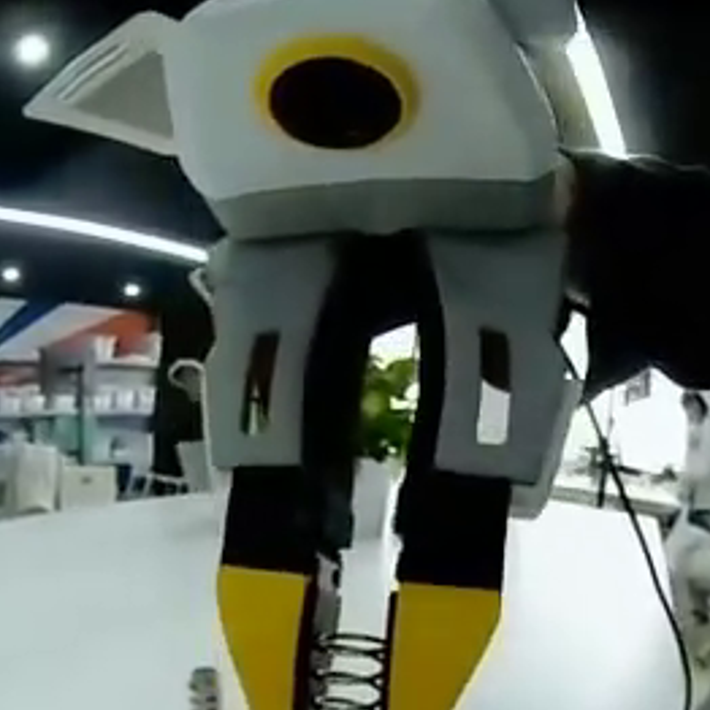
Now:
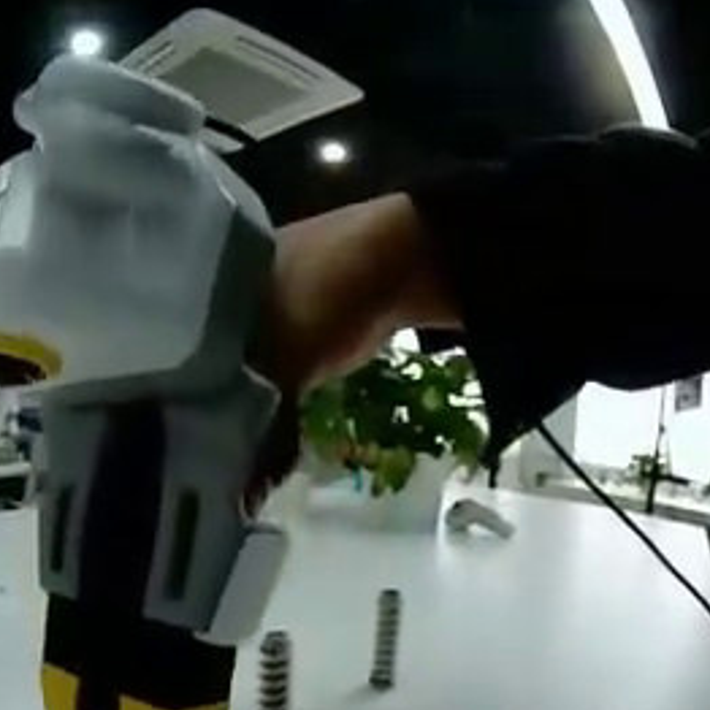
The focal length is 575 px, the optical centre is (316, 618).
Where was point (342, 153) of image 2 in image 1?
hidden
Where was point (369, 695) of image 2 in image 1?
out of view
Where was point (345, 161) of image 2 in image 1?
hidden
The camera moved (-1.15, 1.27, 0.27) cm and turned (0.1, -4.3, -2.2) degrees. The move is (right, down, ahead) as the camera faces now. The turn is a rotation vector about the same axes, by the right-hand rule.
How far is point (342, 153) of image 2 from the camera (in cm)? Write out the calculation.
In image 1: hidden, so can't triangulate
Depth ≈ 272.5 cm
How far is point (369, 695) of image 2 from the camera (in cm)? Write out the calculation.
In image 1: out of view, so can't triangulate
Depth ≈ 33.2 cm
